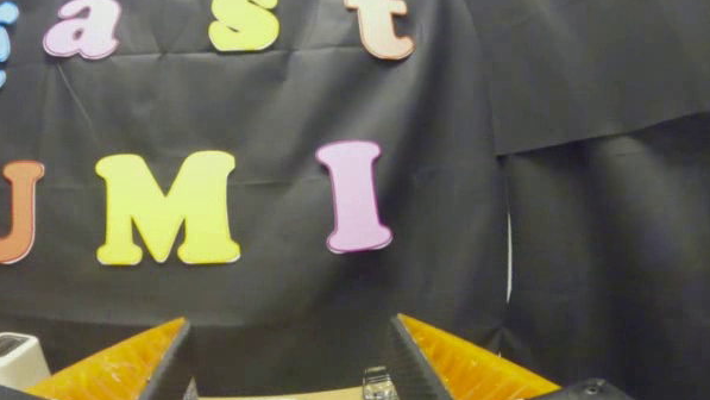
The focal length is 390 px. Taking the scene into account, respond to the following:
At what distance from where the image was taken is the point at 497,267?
0.997m

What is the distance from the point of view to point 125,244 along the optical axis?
80.8 cm

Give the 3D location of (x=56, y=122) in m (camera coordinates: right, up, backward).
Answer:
(-0.764, 0.222, -0.745)

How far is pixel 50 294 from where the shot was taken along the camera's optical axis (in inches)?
28.29

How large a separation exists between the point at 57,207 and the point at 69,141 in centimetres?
20.1

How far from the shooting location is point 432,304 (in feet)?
3.179

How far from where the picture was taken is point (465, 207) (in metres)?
0.994

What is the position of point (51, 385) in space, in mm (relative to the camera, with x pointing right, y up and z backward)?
(-84, -65, -72)

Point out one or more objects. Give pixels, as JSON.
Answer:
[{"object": "wire holder", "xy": [379, 391]}]

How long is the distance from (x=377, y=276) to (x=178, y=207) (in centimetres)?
53.0

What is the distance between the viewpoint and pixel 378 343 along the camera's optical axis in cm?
93.4

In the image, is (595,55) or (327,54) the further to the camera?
(327,54)

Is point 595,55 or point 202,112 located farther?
point 202,112

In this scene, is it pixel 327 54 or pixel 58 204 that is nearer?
pixel 58 204

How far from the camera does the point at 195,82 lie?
881mm

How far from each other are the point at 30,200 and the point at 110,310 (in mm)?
387

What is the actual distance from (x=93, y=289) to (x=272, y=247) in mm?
483

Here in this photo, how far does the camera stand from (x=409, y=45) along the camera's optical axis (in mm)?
1018
